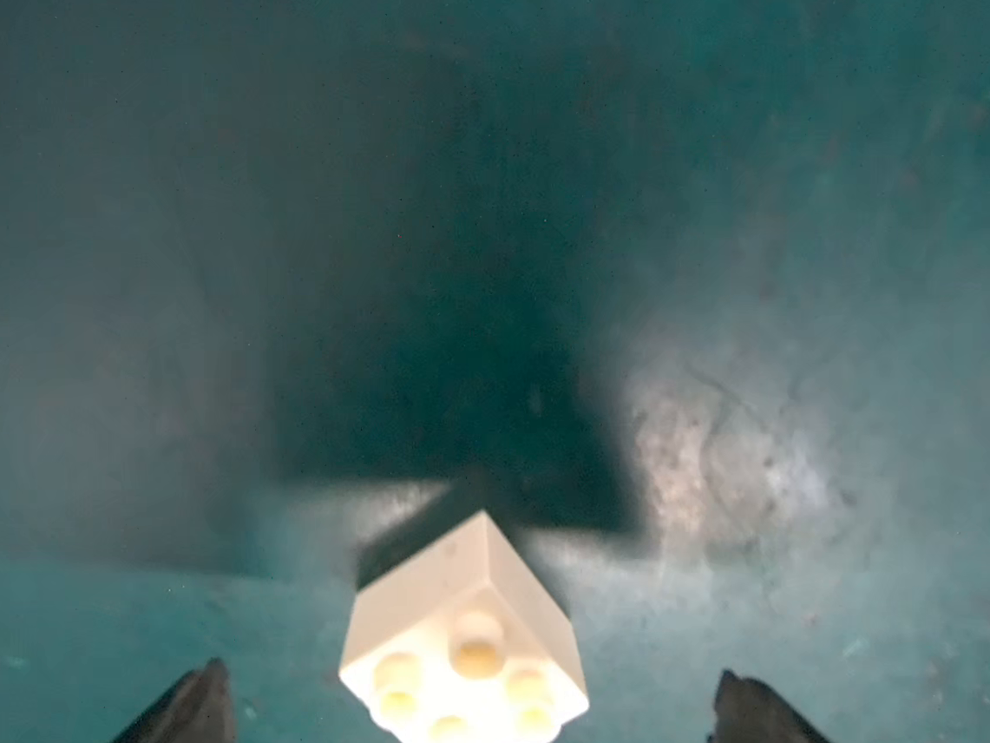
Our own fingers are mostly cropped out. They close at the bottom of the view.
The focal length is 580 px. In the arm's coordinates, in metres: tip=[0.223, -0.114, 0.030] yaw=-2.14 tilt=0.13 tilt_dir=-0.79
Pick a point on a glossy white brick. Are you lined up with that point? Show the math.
Glossy white brick: at (460, 644)
Where the gripper would land: (474, 699)
Error right in the image ~ -0.003 m
Error up in the image ~ 0.011 m
Image right, in the arm's axes = (cos(yaw), sin(yaw)) = (cos(-2.14), sin(-2.14)) = (-0.539, -0.842)
Image up, in the arm's axes = (-sin(yaw), cos(yaw)) = (0.842, -0.539)
Move = error right * image right + error up * image up = -0.003 * (-0.539, -0.842) + 0.011 * (0.842, -0.539) = (0.011, -0.003) m
New position = tip + move = (0.223, -0.114) + (0.011, -0.003) = (0.234, -0.117) m
Distance to move = sqrt(0.011**2 + (-0.003)**2) = 0.011 m
Lined up (within 0.02 m)? 0.011 < 0.02, so yes
